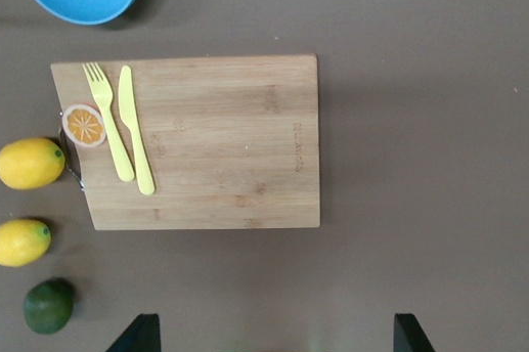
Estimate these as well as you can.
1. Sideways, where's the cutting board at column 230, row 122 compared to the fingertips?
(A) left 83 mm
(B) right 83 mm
A
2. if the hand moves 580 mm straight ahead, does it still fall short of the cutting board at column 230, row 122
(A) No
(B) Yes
A
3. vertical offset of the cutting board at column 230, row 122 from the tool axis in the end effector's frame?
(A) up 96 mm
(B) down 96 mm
A
